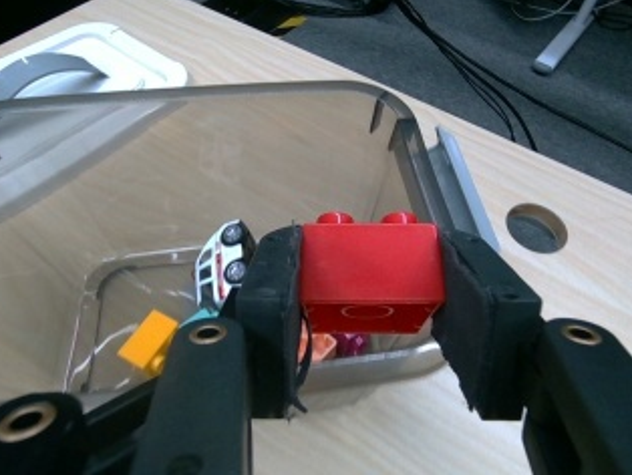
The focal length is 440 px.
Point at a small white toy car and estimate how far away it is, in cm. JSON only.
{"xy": [230, 248], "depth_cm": 27.5}
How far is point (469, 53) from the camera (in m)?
1.595
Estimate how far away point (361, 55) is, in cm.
155.2
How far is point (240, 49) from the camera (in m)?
0.471
